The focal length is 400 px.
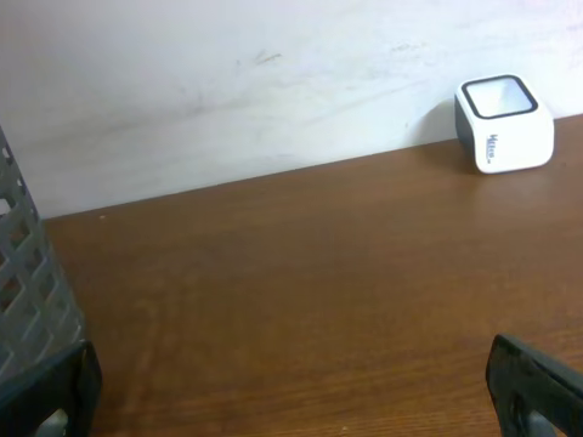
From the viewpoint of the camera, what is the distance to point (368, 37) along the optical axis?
0.534 metres

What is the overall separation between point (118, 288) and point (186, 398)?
198 mm

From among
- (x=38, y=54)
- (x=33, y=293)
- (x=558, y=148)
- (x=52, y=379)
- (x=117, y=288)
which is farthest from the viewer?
(x=38, y=54)

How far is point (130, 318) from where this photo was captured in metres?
0.396

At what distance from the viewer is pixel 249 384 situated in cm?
29.6

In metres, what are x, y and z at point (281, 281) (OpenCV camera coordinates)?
(-0.010, 0.062, 0.394)

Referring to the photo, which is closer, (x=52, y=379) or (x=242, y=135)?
(x=52, y=379)

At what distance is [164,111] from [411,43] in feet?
1.206

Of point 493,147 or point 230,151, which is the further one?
point 230,151

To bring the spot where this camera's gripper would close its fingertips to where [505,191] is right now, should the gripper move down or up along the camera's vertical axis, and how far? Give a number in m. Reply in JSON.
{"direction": "up", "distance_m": 0.065}

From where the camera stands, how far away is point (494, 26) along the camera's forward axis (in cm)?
52.2

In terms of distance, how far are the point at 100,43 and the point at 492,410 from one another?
2.019 feet

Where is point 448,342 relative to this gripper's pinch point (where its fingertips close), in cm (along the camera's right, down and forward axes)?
(11.5, 5.8, 19.2)

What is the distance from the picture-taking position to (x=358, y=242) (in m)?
0.421

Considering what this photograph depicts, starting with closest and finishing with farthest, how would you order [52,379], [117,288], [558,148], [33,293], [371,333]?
[52,379]
[33,293]
[371,333]
[117,288]
[558,148]

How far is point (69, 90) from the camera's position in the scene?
581 millimetres

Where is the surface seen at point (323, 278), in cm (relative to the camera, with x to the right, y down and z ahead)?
(3.1, 5.8, 38.4)

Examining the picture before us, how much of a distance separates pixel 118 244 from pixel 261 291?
0.263m

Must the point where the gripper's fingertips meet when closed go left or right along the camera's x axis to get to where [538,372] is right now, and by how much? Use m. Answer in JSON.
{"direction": "right", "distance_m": 0.047}

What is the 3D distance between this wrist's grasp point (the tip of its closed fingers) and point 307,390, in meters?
0.206

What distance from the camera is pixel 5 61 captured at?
1.846 ft

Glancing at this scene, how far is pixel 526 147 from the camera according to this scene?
1.521ft

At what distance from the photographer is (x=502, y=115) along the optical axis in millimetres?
464

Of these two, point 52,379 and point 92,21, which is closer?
point 52,379

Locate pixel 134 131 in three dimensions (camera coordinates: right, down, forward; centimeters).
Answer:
(-24.3, -13.4, 61.1)

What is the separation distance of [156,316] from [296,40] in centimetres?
39.8

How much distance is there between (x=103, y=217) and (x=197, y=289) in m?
0.311
